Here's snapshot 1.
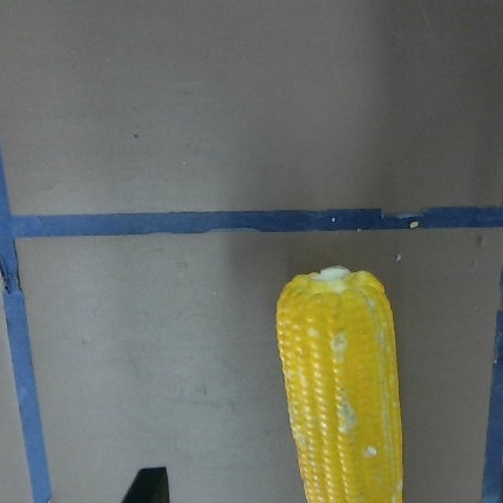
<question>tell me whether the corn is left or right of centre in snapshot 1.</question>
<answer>right</answer>
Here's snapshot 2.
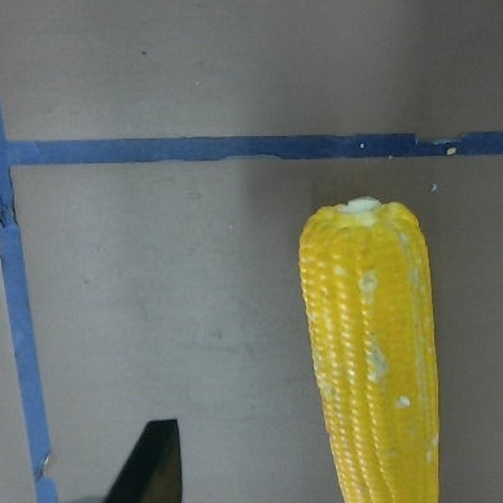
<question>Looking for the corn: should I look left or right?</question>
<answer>right</answer>
